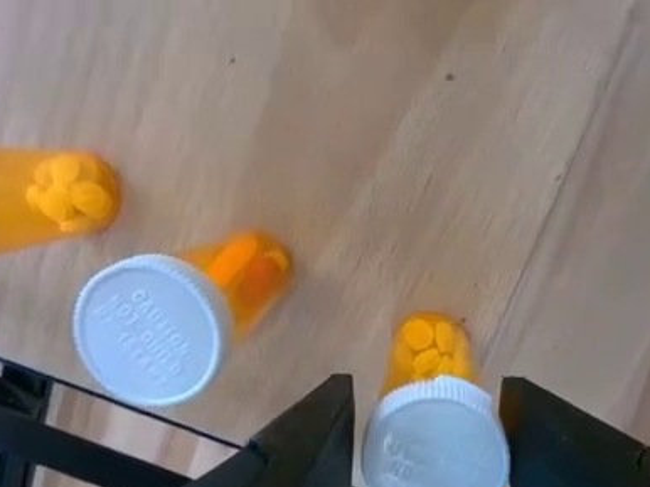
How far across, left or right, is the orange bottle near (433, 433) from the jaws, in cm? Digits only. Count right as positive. -0.3
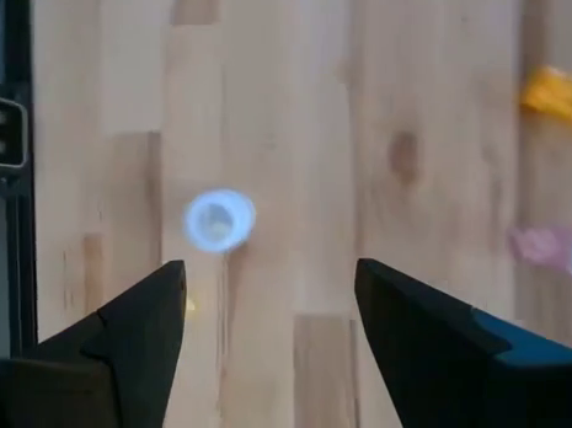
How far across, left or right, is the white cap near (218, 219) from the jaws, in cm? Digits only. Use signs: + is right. -2.5
